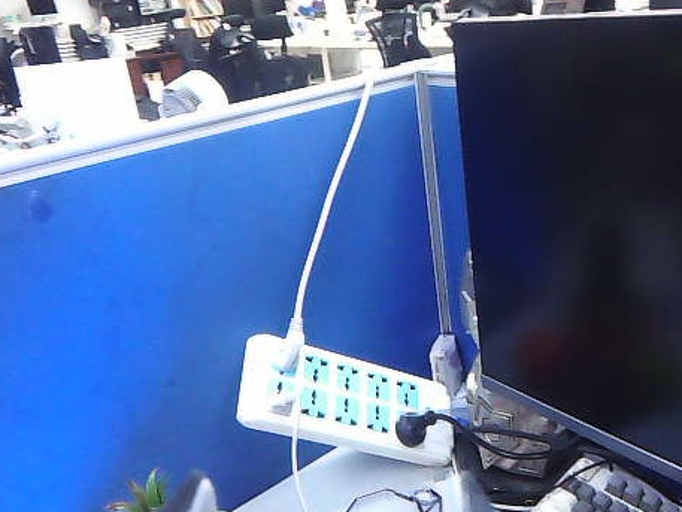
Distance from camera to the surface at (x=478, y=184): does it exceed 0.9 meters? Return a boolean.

false

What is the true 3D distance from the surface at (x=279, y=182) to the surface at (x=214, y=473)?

about 0.34 meters

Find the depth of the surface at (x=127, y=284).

about 0.69 meters

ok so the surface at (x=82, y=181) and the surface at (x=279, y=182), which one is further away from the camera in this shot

the surface at (x=279, y=182)

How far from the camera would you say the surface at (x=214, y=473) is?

about 0.81 meters

